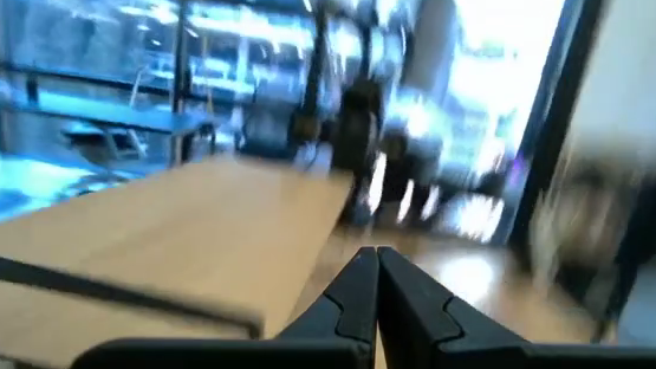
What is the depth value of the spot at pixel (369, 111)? Its depth is about 62.6 cm.
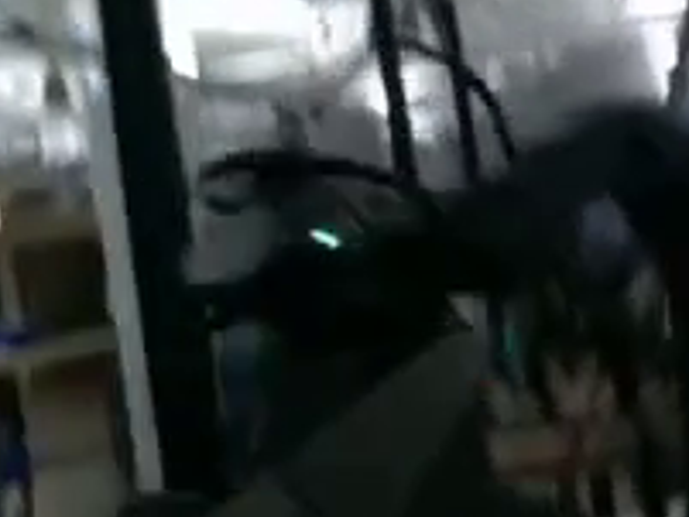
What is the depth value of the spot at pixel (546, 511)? Its depth is about 43.1 cm.
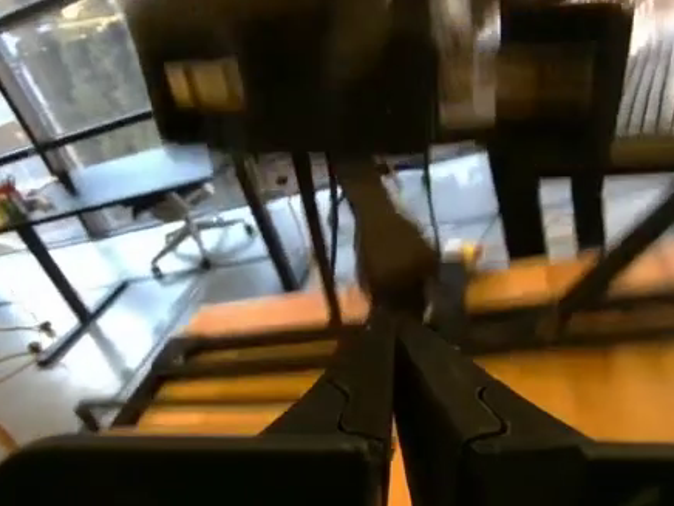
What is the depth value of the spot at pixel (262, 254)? Its depth is about 303.4 cm.
